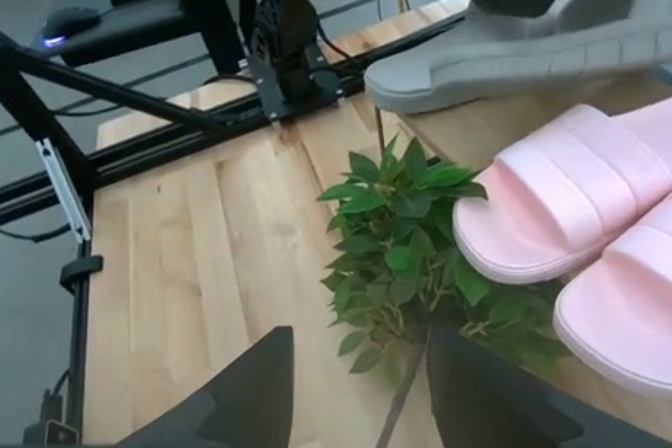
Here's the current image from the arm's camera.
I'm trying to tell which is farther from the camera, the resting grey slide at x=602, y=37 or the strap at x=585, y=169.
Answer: The resting grey slide
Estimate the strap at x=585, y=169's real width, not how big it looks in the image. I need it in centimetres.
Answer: 7.4 cm
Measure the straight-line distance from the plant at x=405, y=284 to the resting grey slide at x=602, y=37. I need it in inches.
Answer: 9.5 in
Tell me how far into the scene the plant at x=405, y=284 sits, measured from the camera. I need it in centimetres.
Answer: 36.2 cm
